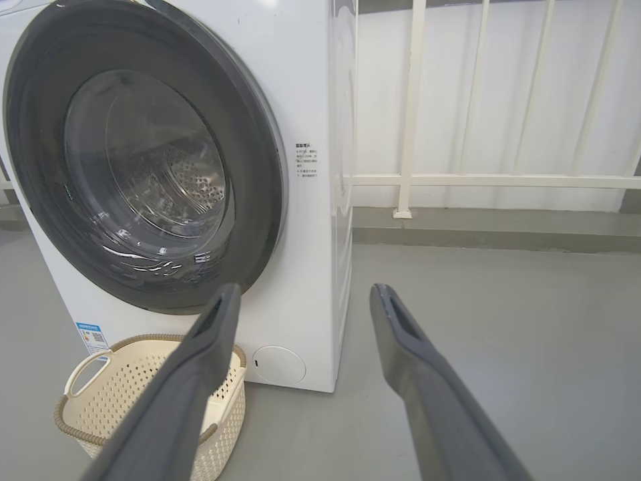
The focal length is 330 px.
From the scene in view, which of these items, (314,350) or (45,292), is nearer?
(314,350)

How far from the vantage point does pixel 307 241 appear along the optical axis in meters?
0.48

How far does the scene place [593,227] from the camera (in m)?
1.15

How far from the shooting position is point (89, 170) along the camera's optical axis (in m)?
0.51

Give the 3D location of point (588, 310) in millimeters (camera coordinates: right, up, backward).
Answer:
(666, -174, -850)

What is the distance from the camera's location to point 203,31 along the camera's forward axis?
35.8 centimetres

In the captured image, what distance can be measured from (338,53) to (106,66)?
1.029 feet

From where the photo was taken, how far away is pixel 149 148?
0.48m

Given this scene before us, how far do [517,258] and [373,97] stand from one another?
27.83 inches

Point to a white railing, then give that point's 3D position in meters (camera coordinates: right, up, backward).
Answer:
(468,181), at (0.513, 0.206, -1.182)

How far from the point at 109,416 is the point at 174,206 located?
0.39 meters

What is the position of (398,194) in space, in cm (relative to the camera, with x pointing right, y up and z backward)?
(27.5, 16.2, -118.8)

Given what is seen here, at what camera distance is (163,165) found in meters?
0.49

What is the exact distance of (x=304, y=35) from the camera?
370mm

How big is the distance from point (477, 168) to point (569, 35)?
0.45 m

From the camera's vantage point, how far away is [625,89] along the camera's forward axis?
1045mm

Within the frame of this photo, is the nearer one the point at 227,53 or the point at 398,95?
the point at 227,53

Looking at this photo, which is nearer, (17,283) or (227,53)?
(227,53)
